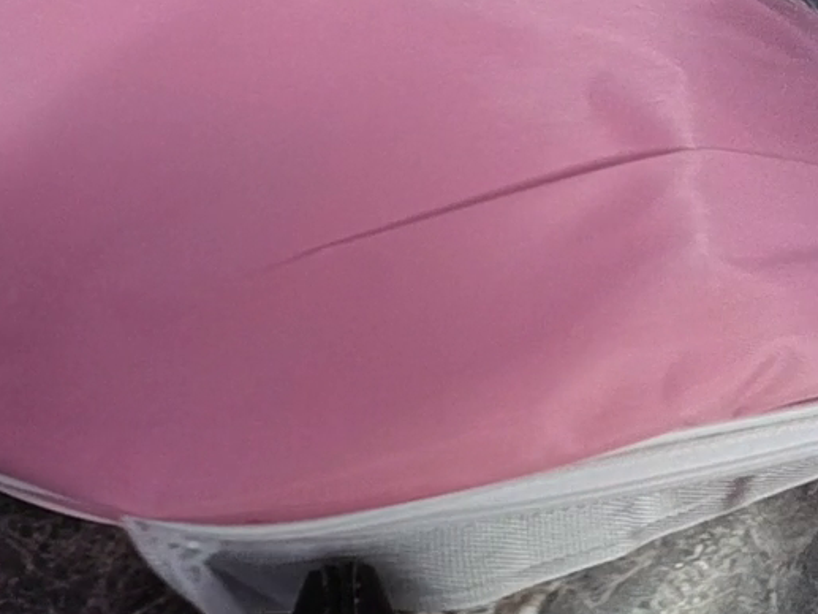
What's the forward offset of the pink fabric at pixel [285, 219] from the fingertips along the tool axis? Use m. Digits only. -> 0.049
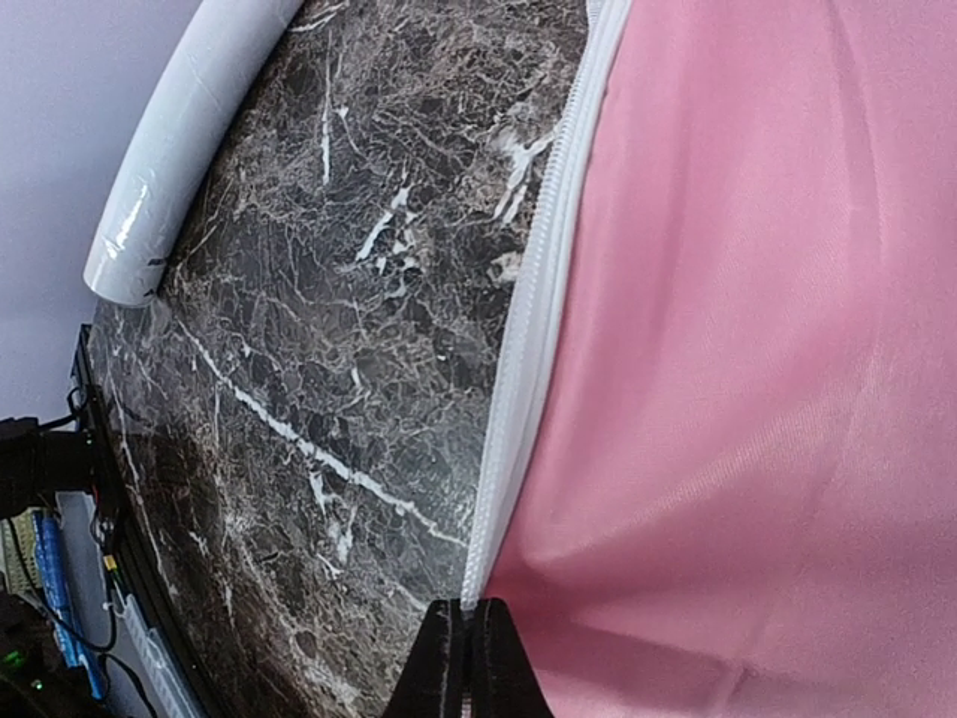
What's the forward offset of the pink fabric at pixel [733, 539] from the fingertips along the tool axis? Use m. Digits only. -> 0.025
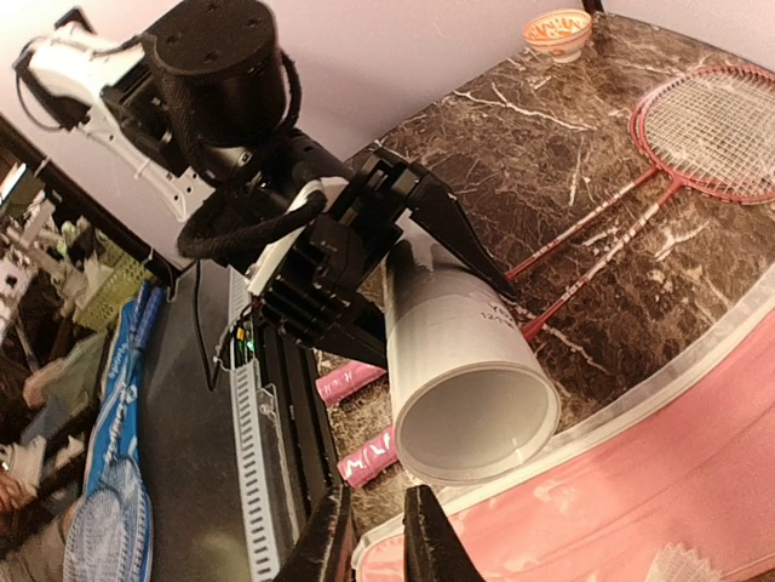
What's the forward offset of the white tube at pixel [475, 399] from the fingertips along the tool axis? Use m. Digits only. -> 0.073
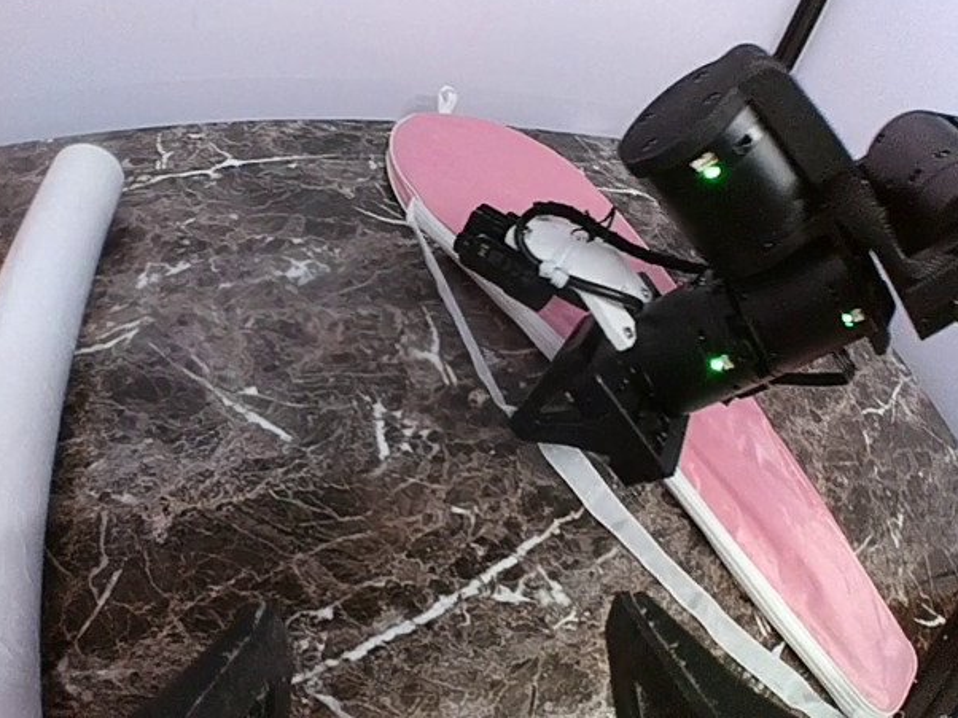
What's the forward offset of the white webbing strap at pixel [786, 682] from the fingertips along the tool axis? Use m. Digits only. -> 0.076
